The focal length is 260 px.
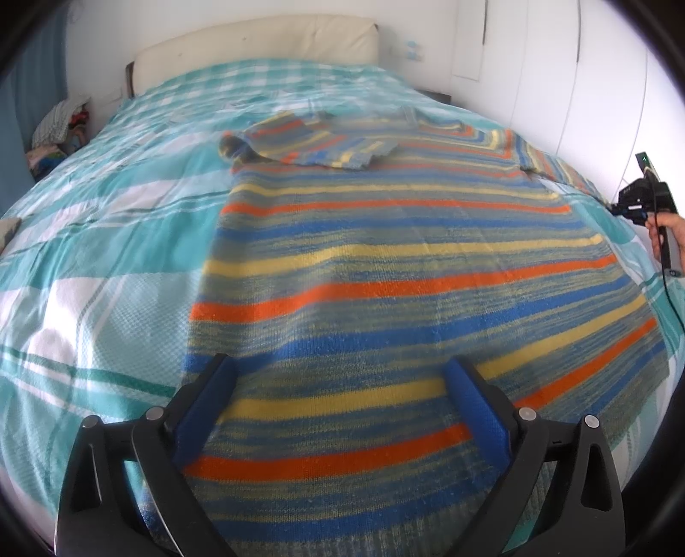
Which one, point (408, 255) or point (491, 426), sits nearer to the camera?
point (491, 426)

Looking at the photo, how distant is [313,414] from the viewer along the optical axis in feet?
0.293

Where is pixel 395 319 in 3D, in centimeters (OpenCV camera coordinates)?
(2.5, 1.6, 11.8)

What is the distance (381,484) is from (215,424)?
6.3 centimetres

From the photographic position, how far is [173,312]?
0.383 ft

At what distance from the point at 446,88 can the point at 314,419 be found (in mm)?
2272

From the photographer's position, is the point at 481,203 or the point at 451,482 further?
the point at 481,203

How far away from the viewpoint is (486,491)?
2.60 inches

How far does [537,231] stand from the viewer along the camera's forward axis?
180 mm

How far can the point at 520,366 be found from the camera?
0.329 ft

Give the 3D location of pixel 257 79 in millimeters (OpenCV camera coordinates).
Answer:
(-408, -1017, 979)

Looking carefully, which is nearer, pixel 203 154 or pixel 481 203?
pixel 481 203

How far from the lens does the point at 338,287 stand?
12.9 cm

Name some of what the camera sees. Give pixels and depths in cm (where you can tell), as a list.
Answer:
- cream headboard [257, 43]
- striped knit sweater [385, 257]: 14.6 cm

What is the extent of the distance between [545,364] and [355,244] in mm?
126

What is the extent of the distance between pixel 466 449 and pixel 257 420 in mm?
81

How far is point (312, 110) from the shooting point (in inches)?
16.10

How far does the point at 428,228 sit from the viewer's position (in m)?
0.169
